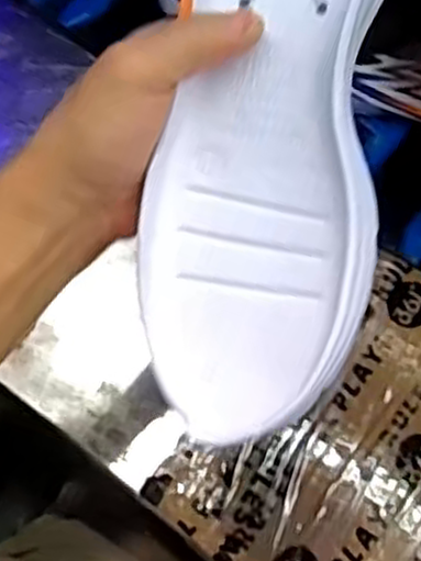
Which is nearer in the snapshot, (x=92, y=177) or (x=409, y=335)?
(x=92, y=177)

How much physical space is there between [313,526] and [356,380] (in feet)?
0.314

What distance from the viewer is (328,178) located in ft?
1.117

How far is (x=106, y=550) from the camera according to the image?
612 millimetres

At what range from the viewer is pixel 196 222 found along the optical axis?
0.357 metres

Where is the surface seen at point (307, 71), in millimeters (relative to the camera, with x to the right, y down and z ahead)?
(41, -88, 344)

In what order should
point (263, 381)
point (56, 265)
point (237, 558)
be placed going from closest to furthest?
1. point (263, 381)
2. point (56, 265)
3. point (237, 558)

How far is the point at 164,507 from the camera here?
1.719 ft

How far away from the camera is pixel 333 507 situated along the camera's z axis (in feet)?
1.704

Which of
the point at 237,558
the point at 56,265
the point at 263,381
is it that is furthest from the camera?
the point at 237,558

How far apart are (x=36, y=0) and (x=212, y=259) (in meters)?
0.452

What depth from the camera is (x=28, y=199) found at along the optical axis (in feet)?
1.150

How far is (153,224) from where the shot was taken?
357 mm

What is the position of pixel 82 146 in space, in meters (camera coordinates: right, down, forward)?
(-0.052, -0.055, 0.339)

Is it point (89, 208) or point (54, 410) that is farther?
point (54, 410)

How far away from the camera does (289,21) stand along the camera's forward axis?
0.349m

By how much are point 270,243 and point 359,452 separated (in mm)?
234

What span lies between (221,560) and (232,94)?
297 mm

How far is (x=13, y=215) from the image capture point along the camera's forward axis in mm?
352

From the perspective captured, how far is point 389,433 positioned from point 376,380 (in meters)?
0.035

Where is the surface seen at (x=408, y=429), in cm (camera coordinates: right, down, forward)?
(12.8, 9.6, 53.6)

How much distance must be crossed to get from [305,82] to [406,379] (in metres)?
0.267
